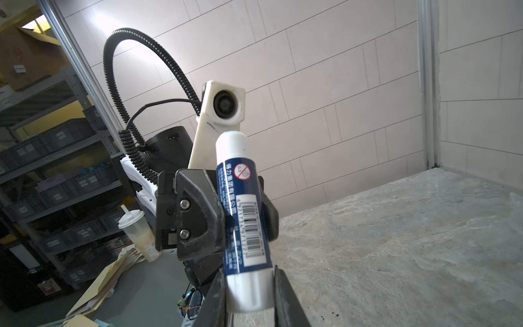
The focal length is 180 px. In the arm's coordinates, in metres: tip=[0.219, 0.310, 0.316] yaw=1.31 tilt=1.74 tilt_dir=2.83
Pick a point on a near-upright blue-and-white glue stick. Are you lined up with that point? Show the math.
Near-upright blue-and-white glue stick: at (248, 265)
Spot straight below the gripper: (249, 281)
Offset right in the image ≈ 0.003 m
Offset up in the image ≈ -0.005 m (measured parallel to the ground, though from here the point appears above the landing spot)
Image right, in the arm's axes = (cos(yaw), sin(yaw)) = (cos(1.31), sin(1.31)) = (0.258, 0.966)
Image up, in the arm's axes = (-sin(yaw), cos(yaw)) = (-0.966, 0.258)
Move = offset right * image right + offset up * image up = 0.003 * (0.258, 0.966) + (-0.005) * (-0.966, 0.258) = (0.006, 0.002) m
New position = tip + move = (0.219, 0.310) + (0.006, 0.002) = (0.225, 0.312) m
Length of the move = sqrt(0.006^2 + 0.002^2) = 0.006 m
Lined up (within 0.02 m)? 0.006 < 0.02, so yes
